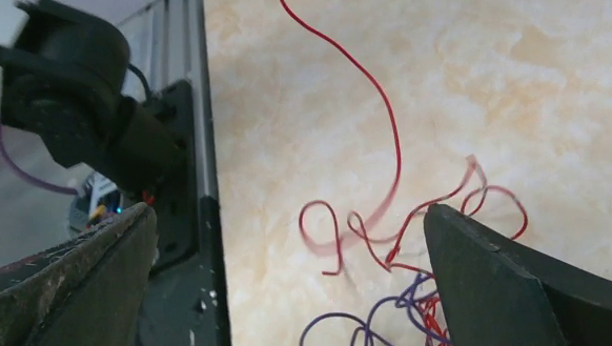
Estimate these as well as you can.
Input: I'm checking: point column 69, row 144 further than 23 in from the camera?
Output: no
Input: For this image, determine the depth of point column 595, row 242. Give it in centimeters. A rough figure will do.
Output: 21 cm
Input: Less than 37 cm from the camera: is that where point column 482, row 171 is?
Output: yes
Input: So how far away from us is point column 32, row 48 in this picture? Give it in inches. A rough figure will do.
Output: 11 in
